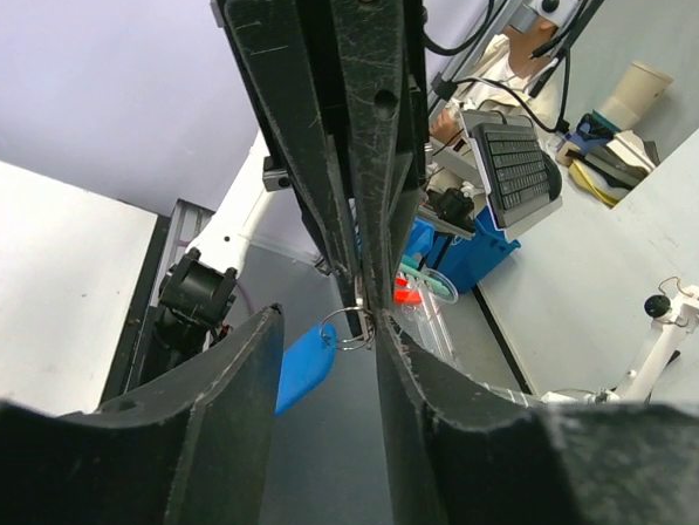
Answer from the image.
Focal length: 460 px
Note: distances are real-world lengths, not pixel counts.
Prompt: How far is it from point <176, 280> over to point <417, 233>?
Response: approx. 734 millimeters

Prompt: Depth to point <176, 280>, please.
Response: approx. 505 millimeters

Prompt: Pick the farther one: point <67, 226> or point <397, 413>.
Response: point <67, 226>

